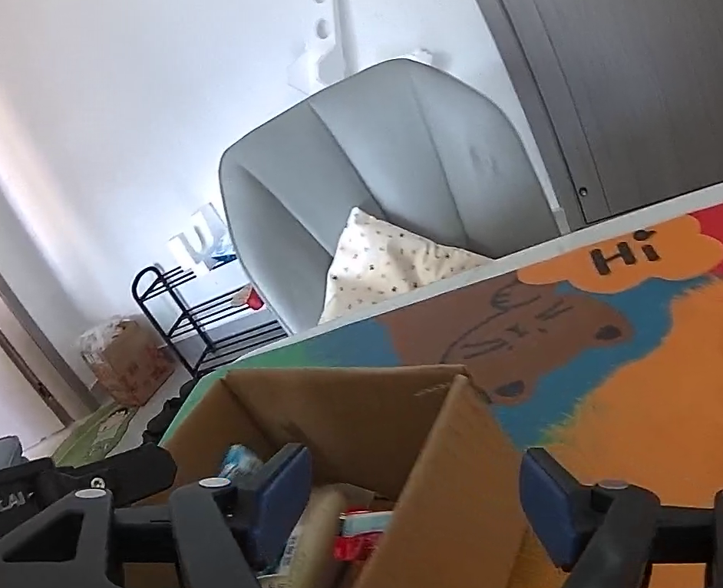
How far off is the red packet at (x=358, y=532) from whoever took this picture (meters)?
roughly 0.237m
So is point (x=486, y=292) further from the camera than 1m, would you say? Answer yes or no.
no
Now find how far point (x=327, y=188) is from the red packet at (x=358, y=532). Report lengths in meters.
roughly 0.693m
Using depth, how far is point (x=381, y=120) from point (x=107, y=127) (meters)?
roughly 1.618m
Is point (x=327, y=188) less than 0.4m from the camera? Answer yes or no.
no
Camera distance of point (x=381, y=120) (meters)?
roughly 0.884m
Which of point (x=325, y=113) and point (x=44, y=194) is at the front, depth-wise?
point (x=325, y=113)
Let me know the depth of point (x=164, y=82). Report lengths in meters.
roughly 1.915m
